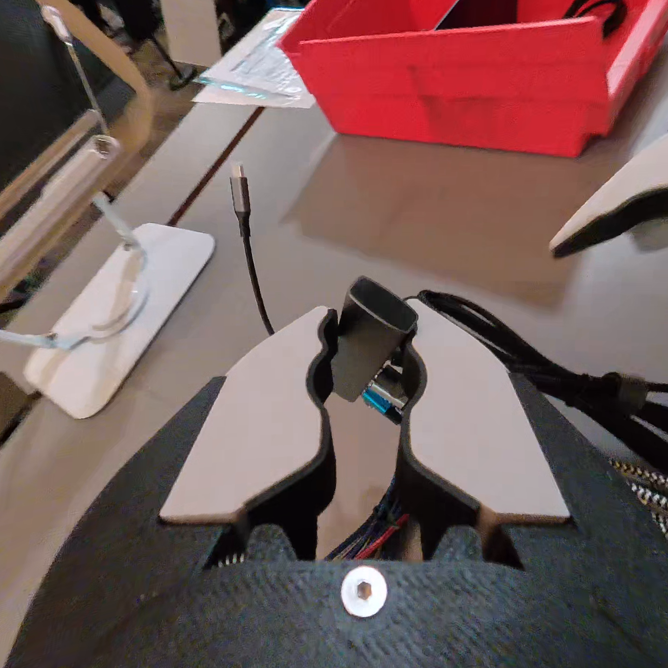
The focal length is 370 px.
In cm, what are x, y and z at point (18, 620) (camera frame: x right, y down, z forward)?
(-23.5, 21.6, 30.6)

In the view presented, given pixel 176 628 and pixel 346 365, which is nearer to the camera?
pixel 176 628

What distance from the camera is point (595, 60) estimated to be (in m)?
0.21

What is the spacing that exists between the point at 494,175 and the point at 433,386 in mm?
292

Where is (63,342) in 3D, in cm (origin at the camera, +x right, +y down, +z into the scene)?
(-29.1, 1.0, 44.1)

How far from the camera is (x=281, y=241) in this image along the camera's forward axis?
389 mm

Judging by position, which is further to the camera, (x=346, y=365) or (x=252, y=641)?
(x=346, y=365)

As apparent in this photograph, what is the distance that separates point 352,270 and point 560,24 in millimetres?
209

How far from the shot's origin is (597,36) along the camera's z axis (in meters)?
0.20

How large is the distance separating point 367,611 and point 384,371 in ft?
0.30

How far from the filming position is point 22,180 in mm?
290

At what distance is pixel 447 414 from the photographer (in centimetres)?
8.0

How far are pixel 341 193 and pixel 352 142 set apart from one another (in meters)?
0.08

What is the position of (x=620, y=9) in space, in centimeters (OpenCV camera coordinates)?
(25.7, -29.0, 31.2)

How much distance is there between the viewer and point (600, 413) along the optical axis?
0.15 metres

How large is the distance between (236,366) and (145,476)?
34 millimetres

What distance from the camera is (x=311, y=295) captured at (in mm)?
336

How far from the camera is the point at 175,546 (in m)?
0.06

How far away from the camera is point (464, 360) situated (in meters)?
0.10
